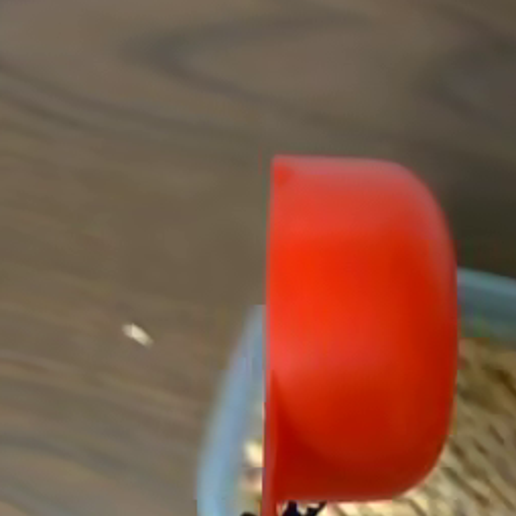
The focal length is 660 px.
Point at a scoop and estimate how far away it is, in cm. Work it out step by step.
Pixel: (358, 242)
Edges: (266, 367), (453, 372)
Apparent size = sqrt((453 - 266)**2 + (372 - 367)**2) = 187 px
Physical size ~ 2.7 cm
Depth = focal length * physical size / apparent size = 660 * 2.7 / 187 = 9.5 cm
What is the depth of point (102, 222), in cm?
29.4
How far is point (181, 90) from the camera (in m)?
0.309
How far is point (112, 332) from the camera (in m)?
0.281
